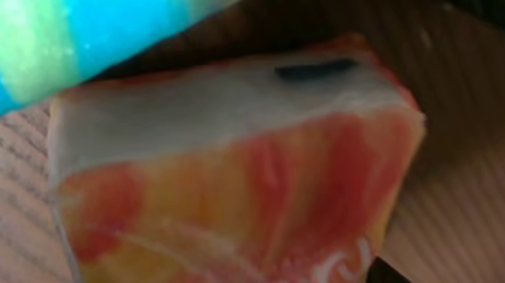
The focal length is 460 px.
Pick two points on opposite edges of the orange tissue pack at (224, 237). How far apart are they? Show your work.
Real span ≈ 4.9 cm
Opposite edges: (72, 265), (391, 208)
Span in pixels = √((391 - 72)² + (265 - 208)²) = 324 px
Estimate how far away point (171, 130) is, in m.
0.063
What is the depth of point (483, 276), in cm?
14.0
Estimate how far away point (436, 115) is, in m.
0.100
